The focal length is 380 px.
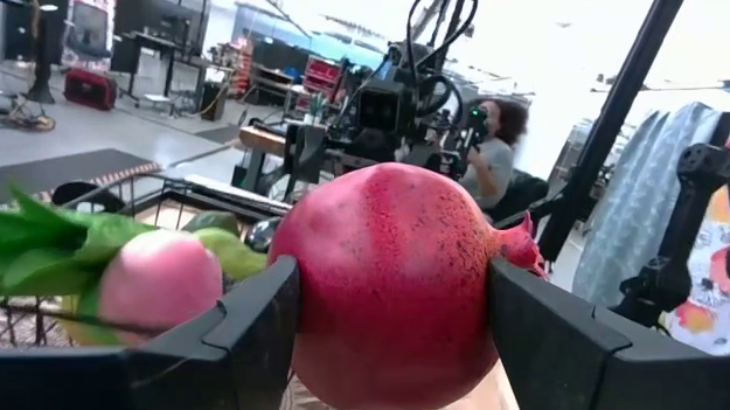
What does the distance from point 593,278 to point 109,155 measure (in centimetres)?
376.5

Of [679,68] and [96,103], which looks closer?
[679,68]

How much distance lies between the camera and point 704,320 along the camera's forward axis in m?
1.821

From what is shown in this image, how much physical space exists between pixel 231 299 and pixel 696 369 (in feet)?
0.242

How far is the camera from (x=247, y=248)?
15.13 inches

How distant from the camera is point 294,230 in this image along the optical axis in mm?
109

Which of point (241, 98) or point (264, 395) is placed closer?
point (264, 395)

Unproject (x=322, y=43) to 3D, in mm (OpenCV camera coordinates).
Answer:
(-550, -2106, 4957)

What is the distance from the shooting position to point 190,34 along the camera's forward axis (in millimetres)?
4878

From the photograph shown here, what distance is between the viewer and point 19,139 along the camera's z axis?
280.1 centimetres

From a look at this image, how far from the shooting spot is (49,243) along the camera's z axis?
229 mm

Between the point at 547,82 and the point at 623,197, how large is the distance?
251.9 cm

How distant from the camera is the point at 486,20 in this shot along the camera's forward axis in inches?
188.13

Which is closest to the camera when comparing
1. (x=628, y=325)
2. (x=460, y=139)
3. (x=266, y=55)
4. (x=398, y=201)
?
(x=628, y=325)

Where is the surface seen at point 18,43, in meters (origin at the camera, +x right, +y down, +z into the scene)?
(-3.152, -1.464, 3.423)

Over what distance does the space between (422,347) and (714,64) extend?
4.639 m

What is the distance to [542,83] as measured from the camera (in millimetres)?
4537
